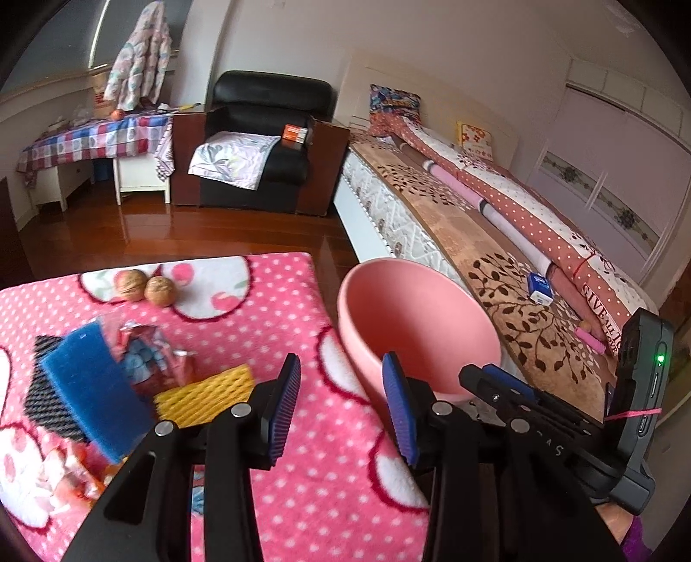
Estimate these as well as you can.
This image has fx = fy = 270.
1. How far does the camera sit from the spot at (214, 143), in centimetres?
107.8 centimetres
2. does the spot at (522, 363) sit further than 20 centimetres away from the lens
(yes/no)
yes
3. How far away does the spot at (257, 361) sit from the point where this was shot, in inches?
9.7 inches
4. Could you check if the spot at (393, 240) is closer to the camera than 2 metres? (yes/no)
yes
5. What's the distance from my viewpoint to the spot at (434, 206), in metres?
0.718 metres
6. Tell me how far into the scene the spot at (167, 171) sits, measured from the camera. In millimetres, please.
1063 millimetres
